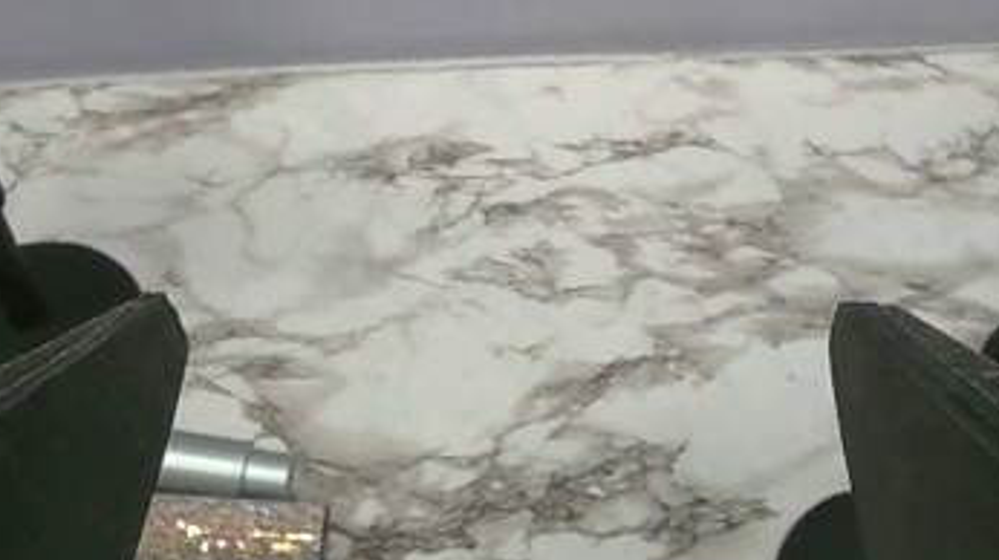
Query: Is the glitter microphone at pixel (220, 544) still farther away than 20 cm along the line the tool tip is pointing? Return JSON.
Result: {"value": false}
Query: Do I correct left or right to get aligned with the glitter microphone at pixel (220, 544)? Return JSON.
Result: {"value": "left"}
